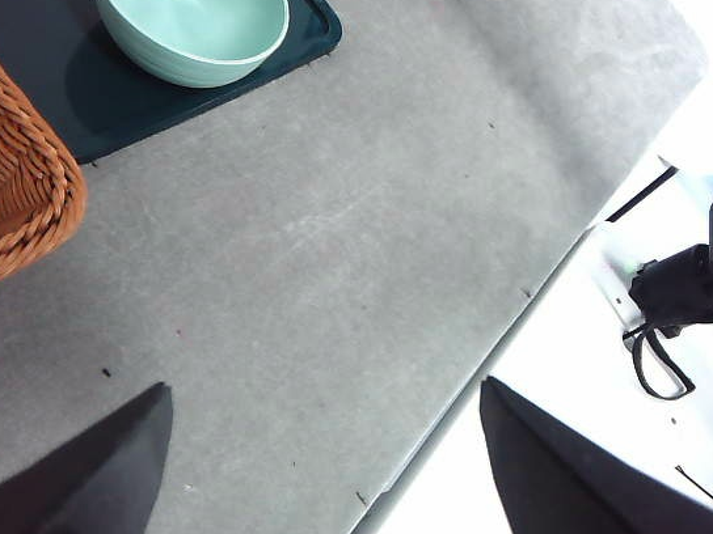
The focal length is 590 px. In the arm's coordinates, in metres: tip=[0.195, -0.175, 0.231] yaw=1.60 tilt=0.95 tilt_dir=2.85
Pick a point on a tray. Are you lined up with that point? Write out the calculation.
Tray: pixel (17, 4)
Spot straight below the gripper: (157, 513)
Gap right in the image ≈ -0.126 m
Gap up in the image ≈ 0.278 m
Image right, in the arm's axes = (cos(yaw), sin(yaw)) = (cos(1.60), sin(1.60)) = (-0.029, 1.000)
Image up, in the arm's axes = (-sin(yaw), cos(yaw)) = (-1.000, -0.029)
Move = gap right · image right + gap up · image up = -0.126 · (-0.029, 1.000) + 0.278 · (-1.000, -0.029) = (-0.274, -0.134) m
Target = tip + move = (0.195, -0.175) + (-0.274, -0.134) = (-0.079, -0.309) m
Length of the move = √((-0.274)² + (-0.134)²) = 0.305 m
Lined up (within 0.02 m)? 0.305 ≥ 0.02, so no
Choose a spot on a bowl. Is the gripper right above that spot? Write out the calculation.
Bowl: pixel (189, 9)
Spot straight below the gripper: (157, 513)
Gap right in the image ≈ -0.027 m (measured in the arm's xy plane; from this camera angle, the point appears right of the landing spot)
Gap up in the image ≈ 0.325 m
Image right, in the arm's axes = (cos(yaw), sin(yaw)) = (cos(1.60), sin(1.60)) = (-0.029, 1.000)
Image up, in the arm's axes = (-sin(yaw), cos(yaw)) = (-1.000, -0.029)
Move = gap right · image right + gap up · image up = -0.027 · (-0.029, 1.000) + 0.325 · (-1.000, -0.029) = (-0.324, -0.036) m
Target = tip + move = (0.195, -0.175) + (-0.324, -0.036) = (-0.129, -0.211) m
Length of the move = √((-0.324)² + (-0.036)²) = 0.326 m
Lined up (within 0.02 m)? 0.326 ≥ 0.02, so no
